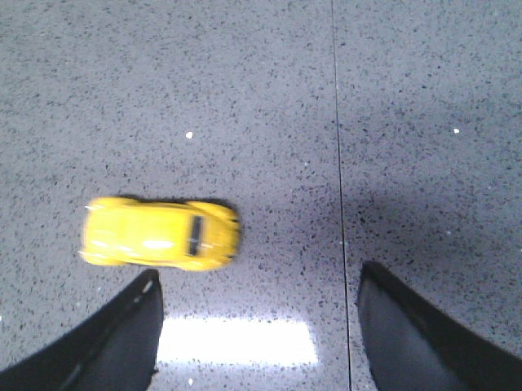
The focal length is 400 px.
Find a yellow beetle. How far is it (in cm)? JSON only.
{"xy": [192, 235], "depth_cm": 25.9}
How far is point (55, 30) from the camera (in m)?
0.331
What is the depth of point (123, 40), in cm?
32.1
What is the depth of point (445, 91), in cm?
28.0
